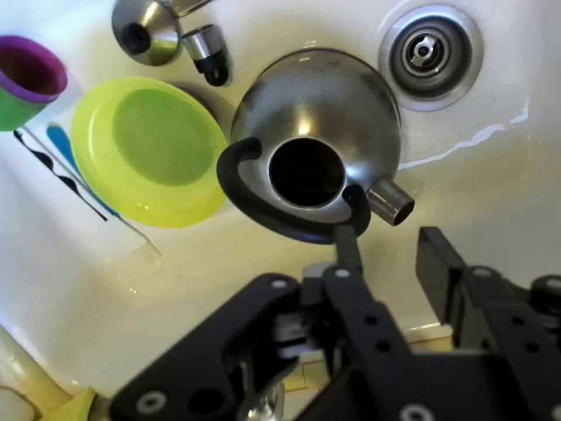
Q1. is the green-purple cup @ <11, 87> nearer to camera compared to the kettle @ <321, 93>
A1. no

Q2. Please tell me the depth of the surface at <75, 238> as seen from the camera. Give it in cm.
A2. approximately 65.4 centimetres

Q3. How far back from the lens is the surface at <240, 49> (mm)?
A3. approximately 487 millimetres

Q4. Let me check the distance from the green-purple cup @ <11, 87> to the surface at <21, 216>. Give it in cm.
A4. approximately 19.7 centimetres

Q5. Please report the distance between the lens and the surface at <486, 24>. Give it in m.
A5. approximately 0.431 metres

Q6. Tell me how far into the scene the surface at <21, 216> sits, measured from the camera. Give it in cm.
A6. approximately 59.9 centimetres

